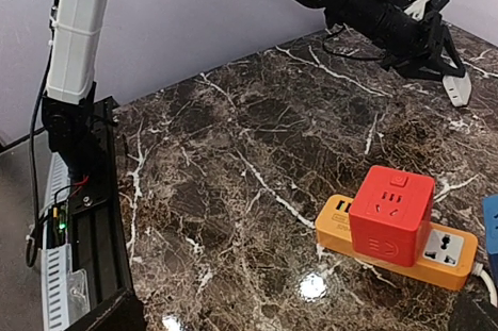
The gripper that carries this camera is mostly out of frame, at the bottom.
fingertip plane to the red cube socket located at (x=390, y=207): 7 inches
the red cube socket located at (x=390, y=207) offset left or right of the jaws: Right: 3 inches
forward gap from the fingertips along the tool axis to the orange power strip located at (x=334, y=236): 8 inches
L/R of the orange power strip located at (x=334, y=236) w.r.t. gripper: Right
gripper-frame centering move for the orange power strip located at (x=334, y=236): Right: 1 inch, then down: 6 inches
